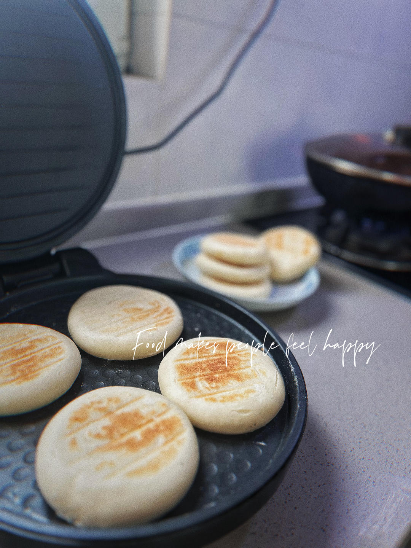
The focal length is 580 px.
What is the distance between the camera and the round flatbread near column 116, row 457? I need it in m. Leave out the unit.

0.396

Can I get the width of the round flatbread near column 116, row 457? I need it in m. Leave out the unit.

0.095

